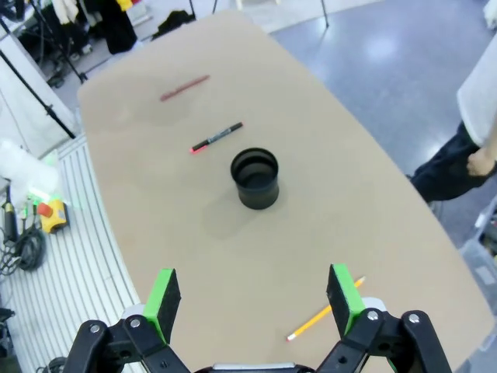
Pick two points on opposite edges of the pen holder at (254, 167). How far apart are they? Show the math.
Real size ≈ 11.8 cm
Edge pixels: (254, 148), (254, 209)
Size in pixels = 209 − 148 = 61 px
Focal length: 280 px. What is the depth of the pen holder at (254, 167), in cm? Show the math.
Depth = focal length × real size ÷ size in pixels = 280 × 11.8 ÷ 61 = 54.2 cm
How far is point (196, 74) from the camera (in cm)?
71.8
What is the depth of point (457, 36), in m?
2.021
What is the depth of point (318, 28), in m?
2.139
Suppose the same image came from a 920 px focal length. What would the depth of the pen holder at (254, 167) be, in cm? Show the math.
Depth = focal length × real size ÷ size in pixels = 920 × 11.8 ÷ 61 = 178.0 cm
